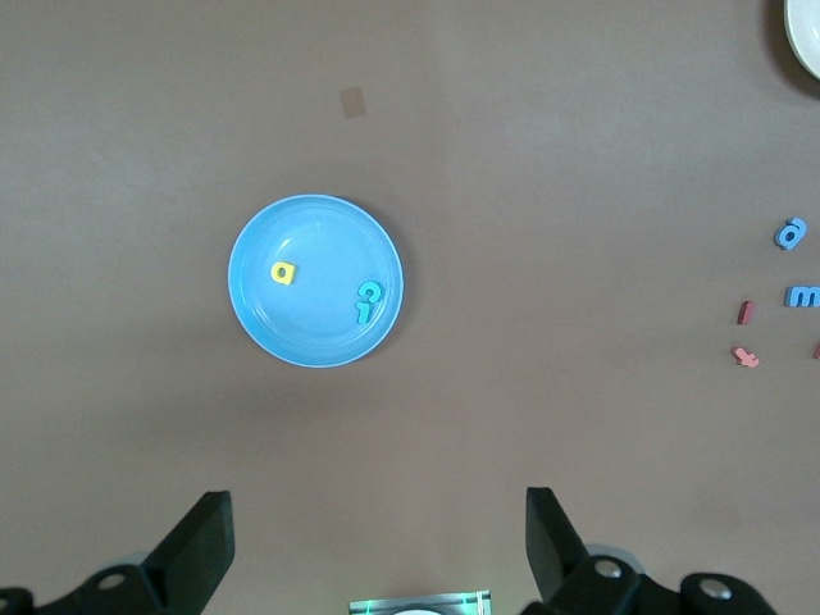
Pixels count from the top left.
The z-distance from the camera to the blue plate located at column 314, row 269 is 0.57 meters.
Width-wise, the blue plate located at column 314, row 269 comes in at 0.20 meters.
